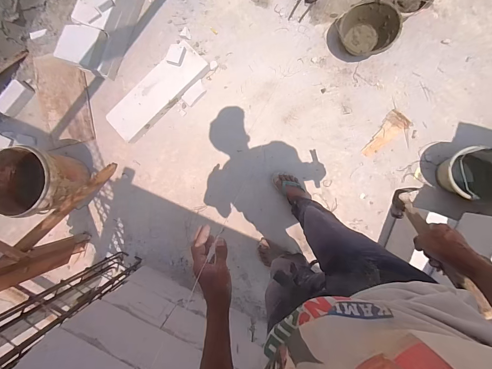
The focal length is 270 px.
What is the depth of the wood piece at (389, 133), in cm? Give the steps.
Opposite edges: (404, 115), (364, 155)
Actual size ≈ 28.5 cm
Size in pixels = √((404 − 364)² + (155 − 115)²) = 57 px
Distance = focal length × actual size / size in pixels = 270 × 28.5 / 57 = 135.0 cm
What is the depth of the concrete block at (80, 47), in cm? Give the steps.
Opposite edges: (59, 36), (103, 54)
Actual size ≈ 24.1 cm
Size in pixels = √((103 − 59)² + (54 − 36)²) = 48 px
Distance = focal length × actual size / size in pixels = 270 × 24.1 / 48 = 135.6 cm
